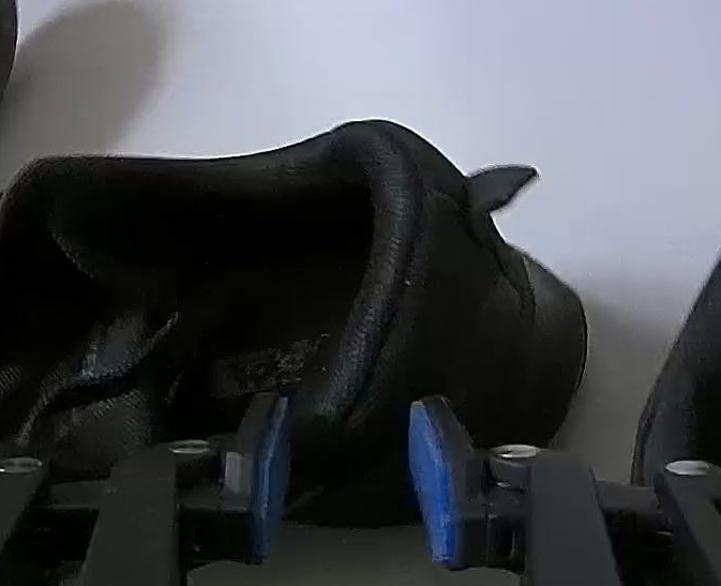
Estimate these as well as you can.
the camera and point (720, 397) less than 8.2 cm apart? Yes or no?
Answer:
no
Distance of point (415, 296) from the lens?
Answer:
About 14.1 cm.
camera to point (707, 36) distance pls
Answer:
Roughly 29.2 cm.
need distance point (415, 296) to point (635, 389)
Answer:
13.8 cm or so.
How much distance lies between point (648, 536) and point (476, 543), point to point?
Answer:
approx 2.1 cm
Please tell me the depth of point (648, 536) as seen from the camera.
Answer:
The camera is 8.5 cm from point (648, 536).
